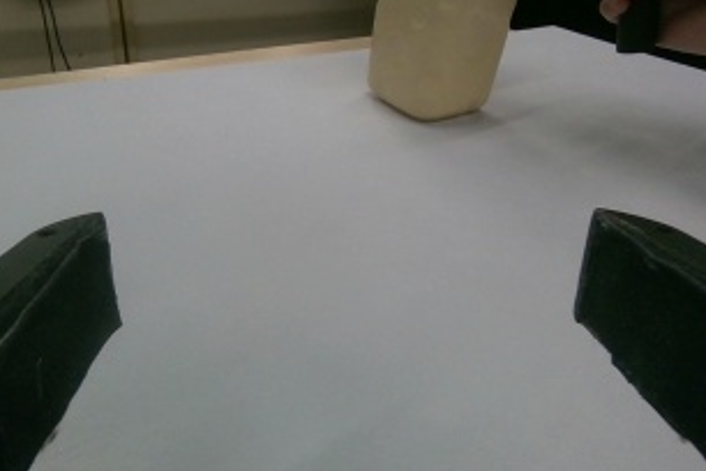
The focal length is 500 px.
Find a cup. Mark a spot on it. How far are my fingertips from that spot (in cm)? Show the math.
Where the fingertips would meet: pixel (338, 232), depth: about 11.4 cm
Cup: pixel (444, 17), depth: about 33.9 cm
Forward = object depth - fingertip depth = 33.9 - 11.4 = 22.5 cm
Right of the fingertips: about 9.1 cm
Down from the fingertips: about -13.1 cm
Distance = sqrt(forward^2 + right^2 + down^2) = sqrt(22.5^2 + 9.1^2 + (-13.1)^2) = 27.6 cm
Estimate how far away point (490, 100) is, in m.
0.44
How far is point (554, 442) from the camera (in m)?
0.17
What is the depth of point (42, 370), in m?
0.07
